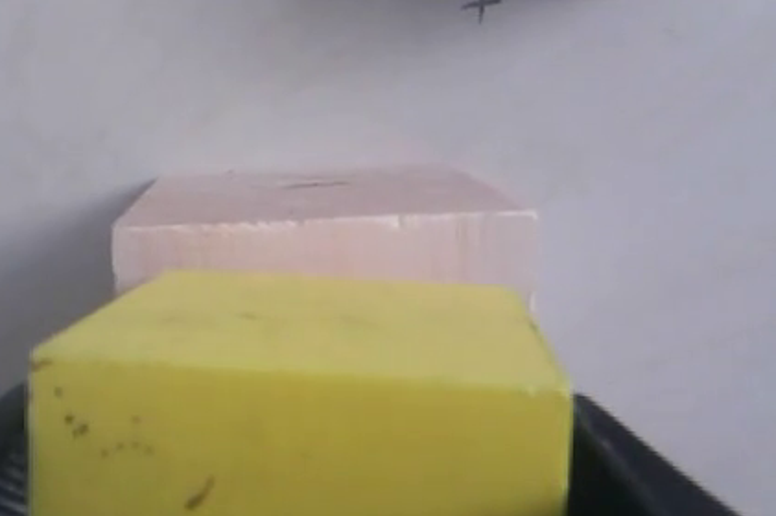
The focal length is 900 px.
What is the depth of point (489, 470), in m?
0.090
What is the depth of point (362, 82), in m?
0.242
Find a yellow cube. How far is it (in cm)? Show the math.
Position in the image: (297, 480)
Opposite edges: (30, 484), (566, 484)
Size in the image = 566 − 30 = 536 px
Physical size ≈ 5.5 cm
Distance = focal length × physical size ÷ size in the image = 900 × 5.5 ÷ 536 = 9.2 cm
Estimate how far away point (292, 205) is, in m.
0.186
